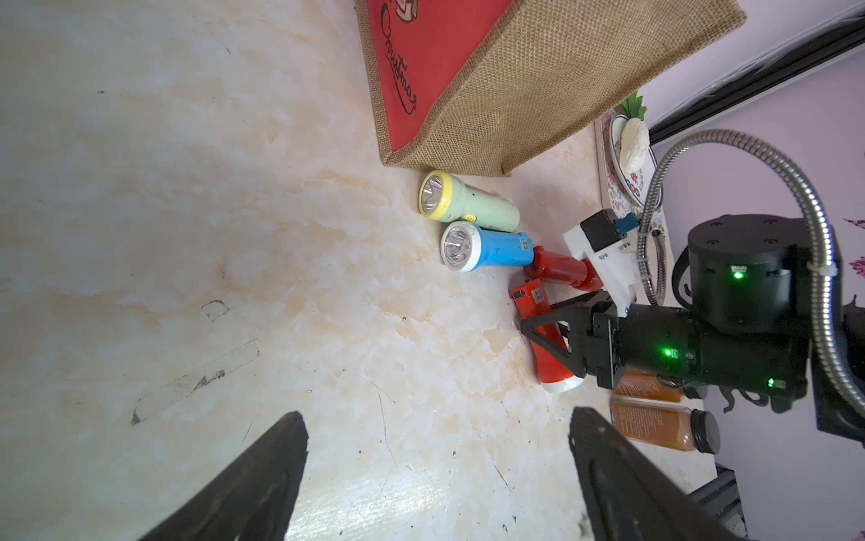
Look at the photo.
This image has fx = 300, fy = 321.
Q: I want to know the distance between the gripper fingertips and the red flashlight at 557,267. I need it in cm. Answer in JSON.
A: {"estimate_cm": 31.7}
